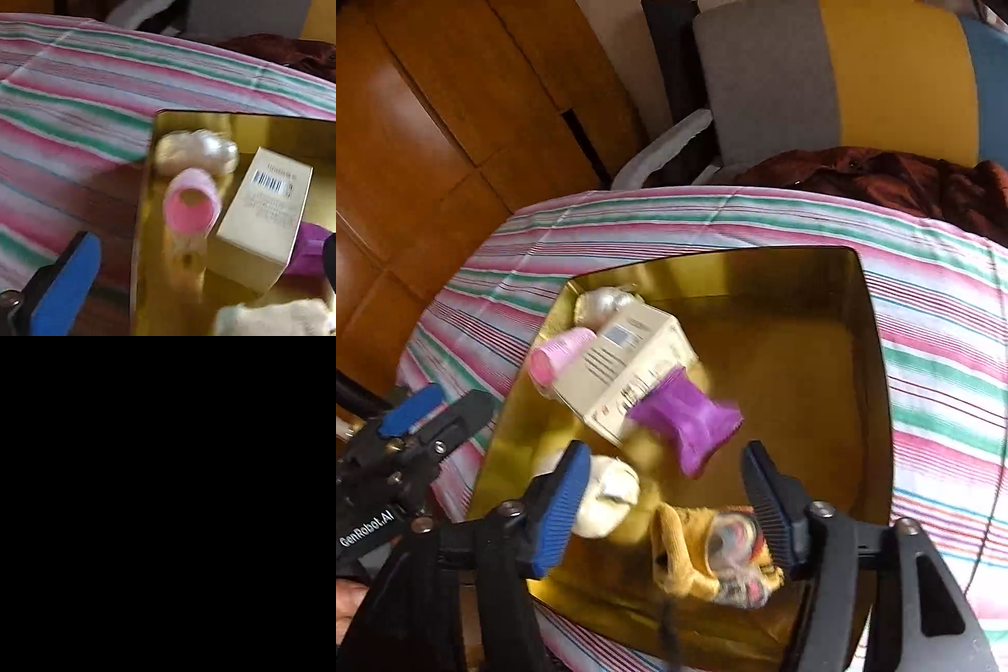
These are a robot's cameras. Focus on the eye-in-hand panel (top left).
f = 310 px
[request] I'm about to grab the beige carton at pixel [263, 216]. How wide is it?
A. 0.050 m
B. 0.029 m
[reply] A.
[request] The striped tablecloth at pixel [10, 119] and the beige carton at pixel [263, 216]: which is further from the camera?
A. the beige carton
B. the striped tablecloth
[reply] B.
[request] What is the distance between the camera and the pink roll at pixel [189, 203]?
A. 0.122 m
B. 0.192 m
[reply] B.
